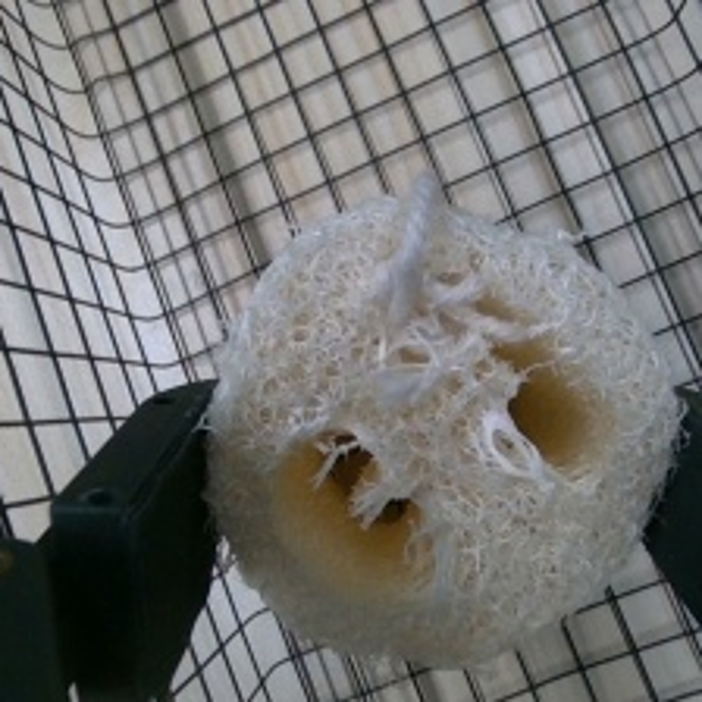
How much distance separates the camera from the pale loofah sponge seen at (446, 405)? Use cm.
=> 7.9cm.
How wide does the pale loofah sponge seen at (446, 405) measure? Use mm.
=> 56mm.
